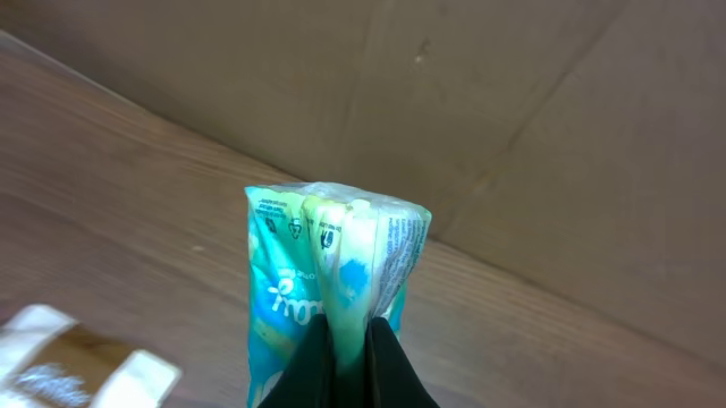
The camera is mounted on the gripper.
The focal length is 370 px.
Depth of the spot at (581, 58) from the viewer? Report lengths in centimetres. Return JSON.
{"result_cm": 23.3}

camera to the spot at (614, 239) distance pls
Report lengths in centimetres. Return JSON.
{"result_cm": 34.1}

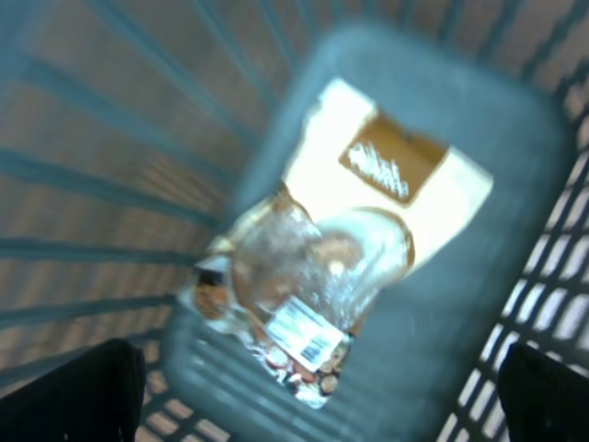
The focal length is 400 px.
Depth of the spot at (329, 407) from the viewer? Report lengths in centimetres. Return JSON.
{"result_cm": 33.4}

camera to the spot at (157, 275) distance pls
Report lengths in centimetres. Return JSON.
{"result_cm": 30.3}

